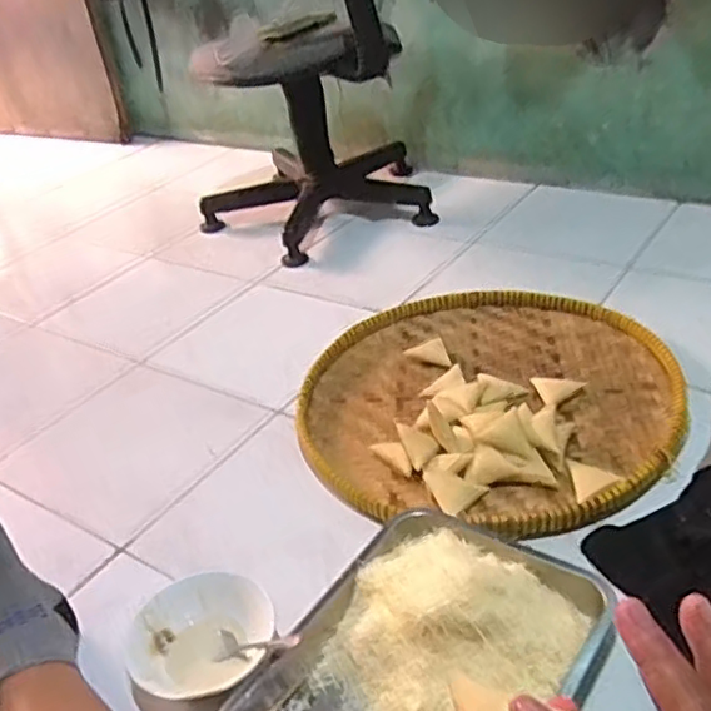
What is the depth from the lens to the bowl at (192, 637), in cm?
75.7
